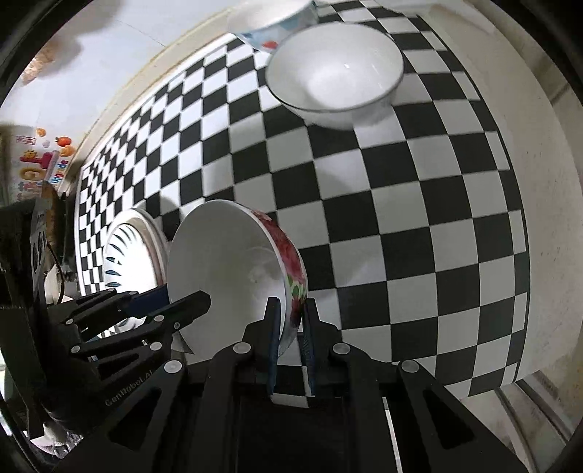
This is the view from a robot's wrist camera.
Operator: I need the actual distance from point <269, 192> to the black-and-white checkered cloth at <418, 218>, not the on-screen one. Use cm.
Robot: 12.5 cm
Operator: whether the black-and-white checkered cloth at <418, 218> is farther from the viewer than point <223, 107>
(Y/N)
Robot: N
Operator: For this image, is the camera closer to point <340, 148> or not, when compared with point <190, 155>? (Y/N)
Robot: Y
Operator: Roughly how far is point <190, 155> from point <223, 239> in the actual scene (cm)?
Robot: 14.0 cm
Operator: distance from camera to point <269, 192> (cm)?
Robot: 19.2 cm
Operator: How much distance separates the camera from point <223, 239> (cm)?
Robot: 15.9 cm
